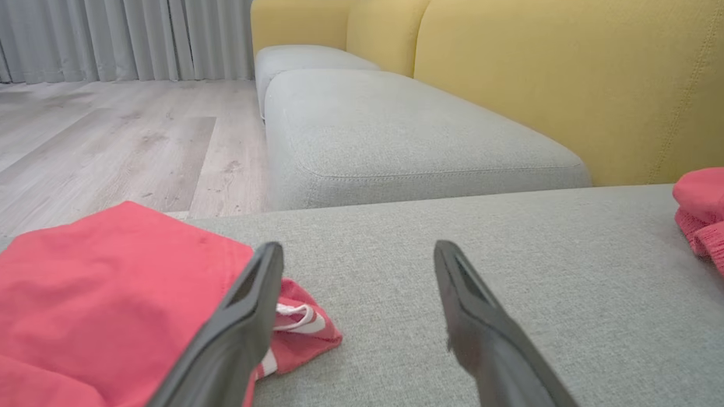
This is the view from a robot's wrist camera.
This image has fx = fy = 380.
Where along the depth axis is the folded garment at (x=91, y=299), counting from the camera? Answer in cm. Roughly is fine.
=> ~18 centimeters
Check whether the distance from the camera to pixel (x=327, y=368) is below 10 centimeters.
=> nope
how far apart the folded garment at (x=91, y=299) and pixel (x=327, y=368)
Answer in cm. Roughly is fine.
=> ~12 centimeters
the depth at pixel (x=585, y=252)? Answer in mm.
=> ~313 millimeters
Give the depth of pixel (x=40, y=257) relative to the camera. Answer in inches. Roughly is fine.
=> ~8 inches
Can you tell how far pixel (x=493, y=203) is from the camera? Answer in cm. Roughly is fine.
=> ~41 centimeters
